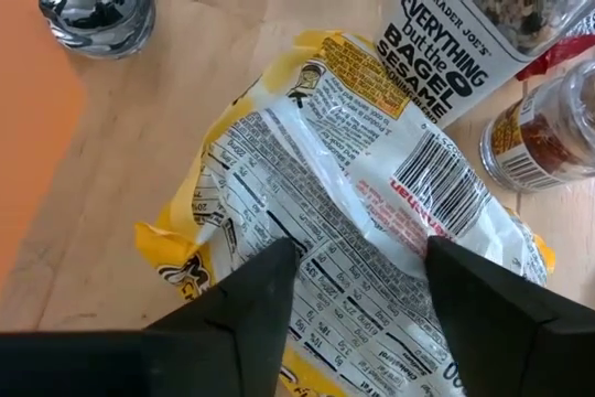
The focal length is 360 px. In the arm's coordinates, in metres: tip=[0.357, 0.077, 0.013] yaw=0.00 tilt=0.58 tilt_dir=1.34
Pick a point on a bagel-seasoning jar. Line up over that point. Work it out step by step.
Bagel-seasoning jar: pixel (484, 31)
Where the gripper would land: (368, 257)
Error right in the picture ≈ 0.024 m
Error up in the picture ≈ 0.057 m
Picture right, in the arm's axes = (cos(yaw), sin(yaw)) = (cos(0.00), sin(0.00)) = (1.000, 0.000)
Picture up, in the arm's axes = (-sin(yaw), cos(yaw)) = (0.000, 1.000)
Move = error right × picture right + error up × picture up = 0.024 × (1.000, 0.000) + 0.057 × (0.000, 1.000) = (0.024, 0.057) m
New position = tip + move = (0.357, 0.077) + (0.024, 0.057) = (0.381, 0.134) m
Distance to move = √(0.024² + 0.057²) = 0.062 m
Already lined up (within 0.02 m)? 0.062 ≥ 0.02, so no
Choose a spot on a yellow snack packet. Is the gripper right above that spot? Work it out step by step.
Yellow snack packet: pixel (346, 189)
Where the gripper would land: (368, 257)
Error right in the picture ≈ -0.008 m
Error up in the picture ≈ 0.019 m
Picture right, in the arm's axes = (cos(yaw), sin(yaw)) = (cos(0.00), sin(0.00)) = (1.000, 0.000)
Picture up, in the arm's axes = (-sin(yaw), cos(yaw)) = (0.000, 1.000)
Move = error right × picture right + error up × picture up = -0.008 × (1.000, 0.000) + 0.019 × (0.000, 1.000) = (-0.008, 0.019) m
New position = tip + move = (0.357, 0.077) + (-0.008, 0.019) = (0.349, 0.096) m
Distance to move = √((-0.008)² + 0.019²) = 0.021 m
Lined up (within 0.02 m)? 0.021 ≥ 0.02, so no
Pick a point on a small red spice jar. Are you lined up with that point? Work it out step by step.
Small red spice jar: pixel (579, 125)
Where the gripper would land: (368, 257)
Error right in the picture ≈ 0.067 m
Error up in the picture ≈ 0.042 m
Picture right, in the arm's axes = (cos(yaw), sin(yaw)) = (cos(0.00), sin(0.00)) = (1.000, 0.000)
Picture up, in the arm's axes = (-sin(yaw), cos(yaw)) = (0.000, 1.000)
Move = error right × picture right + error up × picture up = 0.067 × (1.000, 0.000) + 0.042 × (0.000, 1.000) = (0.067, 0.042) m
New position = tip + move = (0.357, 0.077) + (0.067, 0.042) = (0.424, 0.119) m
Distance to move = √(0.067² + 0.042²) = 0.079 m
Lined up (within 0.02 m)? 0.079 ≥ 0.02, so no
